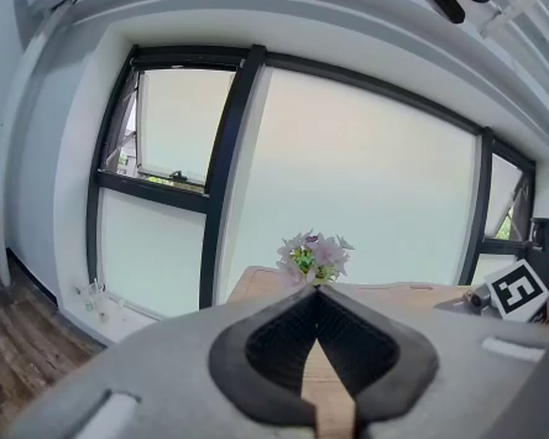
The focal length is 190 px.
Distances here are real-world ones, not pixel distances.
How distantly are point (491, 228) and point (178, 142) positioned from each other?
8.208 ft

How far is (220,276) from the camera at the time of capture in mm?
1078

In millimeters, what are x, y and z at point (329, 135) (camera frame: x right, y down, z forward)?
(287, -458, 916)

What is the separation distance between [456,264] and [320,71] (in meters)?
1.597

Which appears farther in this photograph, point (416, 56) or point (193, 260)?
point (193, 260)

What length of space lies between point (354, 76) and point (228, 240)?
1.167 meters

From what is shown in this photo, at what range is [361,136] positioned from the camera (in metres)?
0.896

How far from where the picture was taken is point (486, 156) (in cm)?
72.9

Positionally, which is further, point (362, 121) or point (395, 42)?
point (362, 121)

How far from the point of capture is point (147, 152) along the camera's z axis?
1.121 m

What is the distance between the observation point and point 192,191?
971 mm

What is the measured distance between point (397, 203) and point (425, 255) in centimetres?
42.6

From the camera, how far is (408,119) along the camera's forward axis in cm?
84.4

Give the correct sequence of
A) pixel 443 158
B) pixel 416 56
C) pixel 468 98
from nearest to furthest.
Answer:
pixel 416 56
pixel 468 98
pixel 443 158

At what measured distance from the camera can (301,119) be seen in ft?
3.019

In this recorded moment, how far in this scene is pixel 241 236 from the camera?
104.7 cm

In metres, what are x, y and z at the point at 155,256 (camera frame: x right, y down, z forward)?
(-0.730, 0.233, 1.097)

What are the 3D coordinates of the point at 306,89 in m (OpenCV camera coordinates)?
(0.149, -0.728, 0.892)

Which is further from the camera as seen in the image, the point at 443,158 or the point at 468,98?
the point at 443,158

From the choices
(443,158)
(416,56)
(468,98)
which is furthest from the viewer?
(443,158)

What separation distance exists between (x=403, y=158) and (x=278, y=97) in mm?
817

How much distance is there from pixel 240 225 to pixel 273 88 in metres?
0.789

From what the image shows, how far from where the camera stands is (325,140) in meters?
0.922
